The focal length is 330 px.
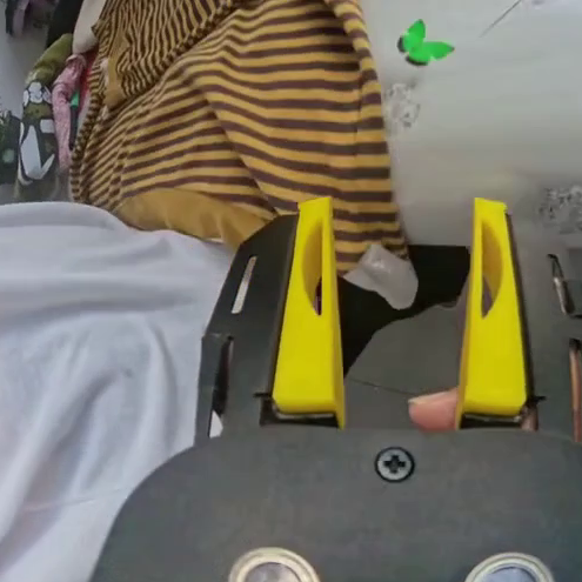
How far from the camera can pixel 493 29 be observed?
12.6 centimetres

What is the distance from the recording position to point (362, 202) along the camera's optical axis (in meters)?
0.207

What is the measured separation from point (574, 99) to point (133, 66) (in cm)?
52.4

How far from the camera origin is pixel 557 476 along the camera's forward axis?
39 millimetres

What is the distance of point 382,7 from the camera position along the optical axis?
0.558 ft

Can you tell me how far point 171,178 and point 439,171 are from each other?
0.929 ft

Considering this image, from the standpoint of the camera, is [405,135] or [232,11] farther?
[232,11]

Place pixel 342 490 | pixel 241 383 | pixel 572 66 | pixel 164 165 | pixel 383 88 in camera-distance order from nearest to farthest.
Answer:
pixel 342 490 → pixel 241 383 → pixel 572 66 → pixel 383 88 → pixel 164 165

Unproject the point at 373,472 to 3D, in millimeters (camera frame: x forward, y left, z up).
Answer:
(50, -11, -30)

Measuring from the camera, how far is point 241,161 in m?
0.278

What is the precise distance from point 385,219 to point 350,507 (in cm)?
18.5

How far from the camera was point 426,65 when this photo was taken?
0.158 metres

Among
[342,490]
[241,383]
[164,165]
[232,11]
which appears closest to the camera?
[342,490]

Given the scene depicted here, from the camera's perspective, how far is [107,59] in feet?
1.495

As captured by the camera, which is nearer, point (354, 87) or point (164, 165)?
point (354, 87)

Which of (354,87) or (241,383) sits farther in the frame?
(354,87)

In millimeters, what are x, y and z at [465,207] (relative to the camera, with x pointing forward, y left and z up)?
(173, -103, 47)

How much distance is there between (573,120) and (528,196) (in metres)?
0.052

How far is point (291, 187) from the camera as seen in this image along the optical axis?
23.6 centimetres

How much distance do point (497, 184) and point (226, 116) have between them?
0.746 feet

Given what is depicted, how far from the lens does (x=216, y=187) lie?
29.9cm

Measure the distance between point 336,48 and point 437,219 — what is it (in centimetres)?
14.8

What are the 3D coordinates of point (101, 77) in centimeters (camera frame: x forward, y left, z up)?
(48.5, 37.4, 34.9)
